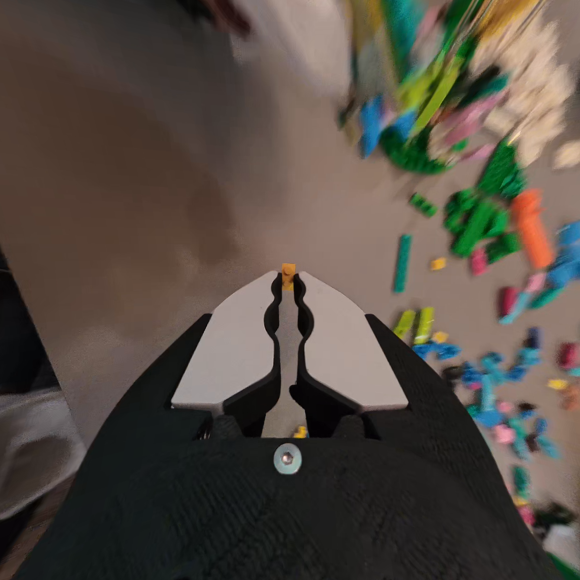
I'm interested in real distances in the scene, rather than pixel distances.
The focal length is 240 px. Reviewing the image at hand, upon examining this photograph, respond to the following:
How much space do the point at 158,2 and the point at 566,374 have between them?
1.545ft

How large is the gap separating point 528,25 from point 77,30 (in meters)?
0.34

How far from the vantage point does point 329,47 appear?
3.20 inches

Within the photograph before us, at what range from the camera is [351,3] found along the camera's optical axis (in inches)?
3.02

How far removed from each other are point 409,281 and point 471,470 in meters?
0.18

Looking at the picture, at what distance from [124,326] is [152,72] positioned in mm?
170

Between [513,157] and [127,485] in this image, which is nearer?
[127,485]

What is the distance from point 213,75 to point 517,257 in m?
0.30

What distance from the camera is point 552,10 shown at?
21.1 centimetres

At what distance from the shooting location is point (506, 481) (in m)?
0.25

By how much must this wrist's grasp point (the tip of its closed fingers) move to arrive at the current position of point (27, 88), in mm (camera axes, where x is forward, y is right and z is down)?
(3, -159, -114)

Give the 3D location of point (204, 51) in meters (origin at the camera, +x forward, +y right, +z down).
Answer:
(0.164, -0.058, -0.161)

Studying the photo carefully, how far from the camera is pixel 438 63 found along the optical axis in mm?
140

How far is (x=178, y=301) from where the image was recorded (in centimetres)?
17.6

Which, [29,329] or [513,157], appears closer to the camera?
[513,157]

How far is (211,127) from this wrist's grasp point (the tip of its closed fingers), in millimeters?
120

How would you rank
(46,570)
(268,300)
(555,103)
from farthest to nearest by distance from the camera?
(555,103), (268,300), (46,570)

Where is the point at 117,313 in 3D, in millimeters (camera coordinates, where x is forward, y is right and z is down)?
(168, -119, 16)

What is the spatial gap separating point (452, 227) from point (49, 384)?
1.400 feet

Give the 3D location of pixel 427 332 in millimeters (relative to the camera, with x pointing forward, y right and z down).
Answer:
(210, 119, 37)

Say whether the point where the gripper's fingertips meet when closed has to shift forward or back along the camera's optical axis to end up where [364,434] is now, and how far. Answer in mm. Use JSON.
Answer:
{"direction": "back", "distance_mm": 86}

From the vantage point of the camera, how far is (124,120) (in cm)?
15.9

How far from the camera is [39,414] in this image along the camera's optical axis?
0.21m

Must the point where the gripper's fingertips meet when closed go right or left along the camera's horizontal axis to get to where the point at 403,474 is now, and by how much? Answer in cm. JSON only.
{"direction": "right", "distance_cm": 2.3}

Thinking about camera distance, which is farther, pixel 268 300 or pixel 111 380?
pixel 111 380

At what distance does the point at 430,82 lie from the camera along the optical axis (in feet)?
0.48

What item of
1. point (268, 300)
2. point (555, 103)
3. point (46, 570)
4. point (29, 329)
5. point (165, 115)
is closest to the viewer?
point (46, 570)
